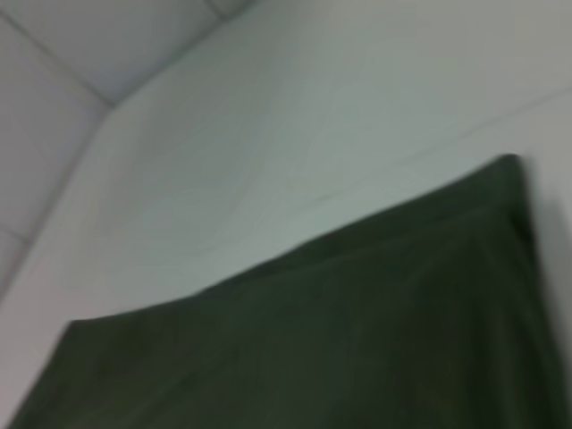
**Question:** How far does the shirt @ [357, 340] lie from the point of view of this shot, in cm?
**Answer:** I'd estimate 32.6 cm.

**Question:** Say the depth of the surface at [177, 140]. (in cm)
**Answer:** Close to 76.5 cm.

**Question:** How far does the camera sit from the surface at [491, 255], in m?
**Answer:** Looks like 0.299 m.

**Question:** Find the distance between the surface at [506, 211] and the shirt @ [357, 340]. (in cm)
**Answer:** It comes to 11.4 cm.

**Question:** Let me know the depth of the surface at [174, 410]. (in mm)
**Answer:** That's 407 mm.

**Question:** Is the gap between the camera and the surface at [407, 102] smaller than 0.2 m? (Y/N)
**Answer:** N

